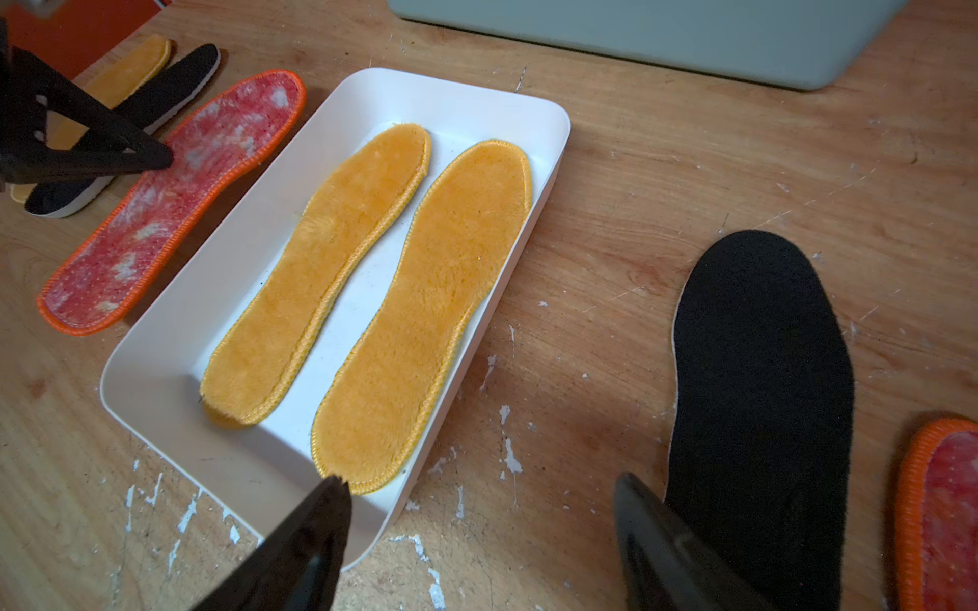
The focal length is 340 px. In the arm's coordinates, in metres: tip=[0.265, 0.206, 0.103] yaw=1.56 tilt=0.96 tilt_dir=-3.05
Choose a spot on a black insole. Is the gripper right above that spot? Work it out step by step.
Black insole: at (762, 396)
Where the gripper would land: (503, 494)
Gap right in the picture ≈ 0.131 m
Gap up in the picture ≈ 0.041 m
Picture right, in the arm's axes = (cos(yaw), sin(yaw)) = (cos(1.56), sin(1.56)) = (0.011, 1.000)
Picture up, in the arm's axes = (-sin(yaw), cos(yaw)) = (-1.000, 0.011)
Move = gap right × picture right + gap up × picture up = 0.131 × (0.011, 1.000) + 0.041 × (-1.000, 0.011) = (-0.040, 0.131) m
Goal = tip + move = (0.265, 0.206) + (-0.040, 0.131) = (0.225, 0.337) m
Distance to move = √((-0.040)² + 0.131²) = 0.137 m
Lined up (within 0.02 m)? 0.137 ≥ 0.02, so no
